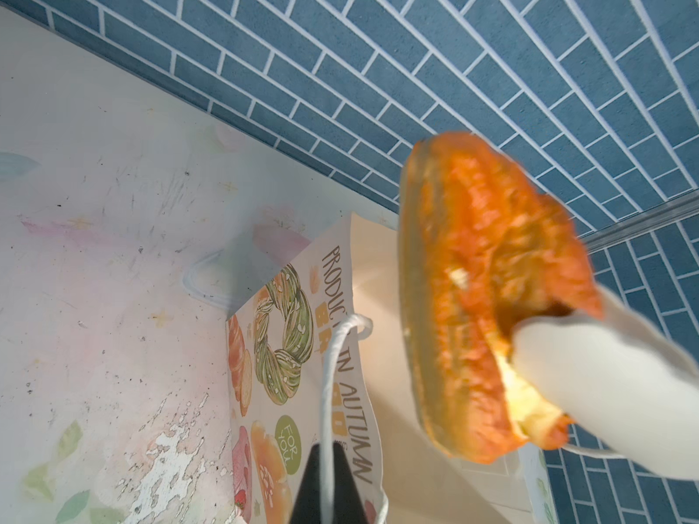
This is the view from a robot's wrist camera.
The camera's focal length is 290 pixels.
Query: Camera-wise, the spot at pixel [325, 105] or the spot at pixel [351, 454], which is closer?
Result: the spot at pixel [351, 454]
Query: Quick one: depth of the spot at pixel [35, 128]?
Result: roughly 33.2 cm
Query: Need to know if the spot at pixel [43, 411] is further from the camera than the spot at pixel [66, 46]. Answer yes or no.
Result: no
